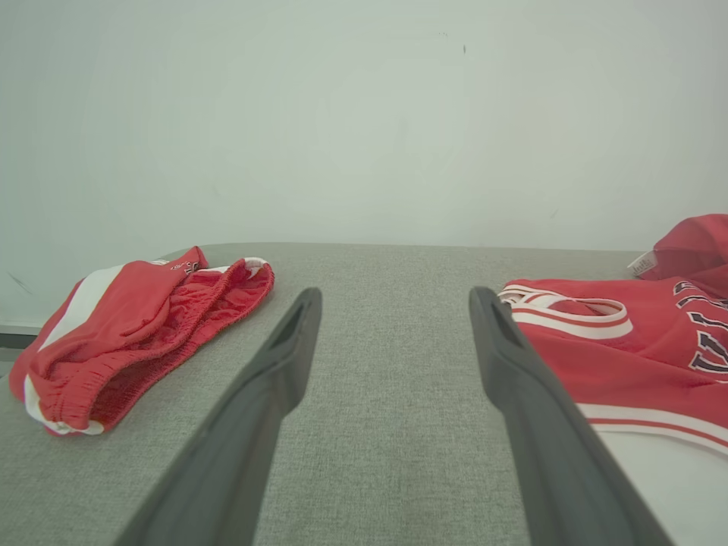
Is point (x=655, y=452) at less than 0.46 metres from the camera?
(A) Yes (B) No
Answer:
A
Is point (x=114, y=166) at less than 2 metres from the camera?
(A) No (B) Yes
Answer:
B
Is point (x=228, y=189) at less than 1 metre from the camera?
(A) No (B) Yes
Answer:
B
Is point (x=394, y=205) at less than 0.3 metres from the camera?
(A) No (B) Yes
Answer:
A
